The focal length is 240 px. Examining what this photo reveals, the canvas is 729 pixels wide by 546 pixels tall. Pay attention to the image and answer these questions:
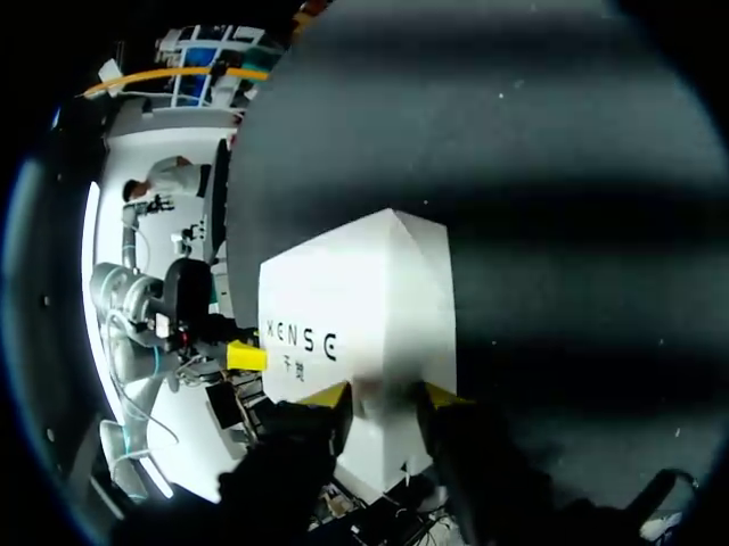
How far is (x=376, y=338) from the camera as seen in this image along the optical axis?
0.097m

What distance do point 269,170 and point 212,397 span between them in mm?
1827

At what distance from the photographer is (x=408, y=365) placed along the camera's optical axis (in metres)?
0.101

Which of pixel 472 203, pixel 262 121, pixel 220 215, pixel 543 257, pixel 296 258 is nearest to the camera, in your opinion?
pixel 543 257

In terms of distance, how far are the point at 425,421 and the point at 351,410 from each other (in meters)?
0.036

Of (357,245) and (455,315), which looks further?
(455,315)

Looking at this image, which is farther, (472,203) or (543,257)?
(472,203)

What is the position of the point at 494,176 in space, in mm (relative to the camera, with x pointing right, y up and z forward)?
(57, 58, 100)

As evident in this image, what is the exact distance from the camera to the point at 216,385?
4.728 ft

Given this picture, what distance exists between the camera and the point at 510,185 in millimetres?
95

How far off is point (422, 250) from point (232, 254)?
613 millimetres

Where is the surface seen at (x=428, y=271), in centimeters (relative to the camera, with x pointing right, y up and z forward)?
(2.2, 0.9, 10.9)

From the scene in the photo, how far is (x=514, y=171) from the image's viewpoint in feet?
0.303

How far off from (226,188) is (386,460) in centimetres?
145.4

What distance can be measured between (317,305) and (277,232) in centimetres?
21.1

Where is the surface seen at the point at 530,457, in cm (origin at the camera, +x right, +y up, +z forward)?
(9.0, -10.1, 9.7)

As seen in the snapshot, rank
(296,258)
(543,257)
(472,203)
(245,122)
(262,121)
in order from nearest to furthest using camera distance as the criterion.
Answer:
(543,257) → (472,203) → (296,258) → (262,121) → (245,122)

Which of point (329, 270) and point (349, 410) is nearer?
point (349, 410)

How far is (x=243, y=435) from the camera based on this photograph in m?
2.411

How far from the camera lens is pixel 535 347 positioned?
0.319 feet

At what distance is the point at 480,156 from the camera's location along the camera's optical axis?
10.3cm

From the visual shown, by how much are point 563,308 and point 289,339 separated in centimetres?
16.7

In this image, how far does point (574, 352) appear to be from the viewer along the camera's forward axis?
0.270ft
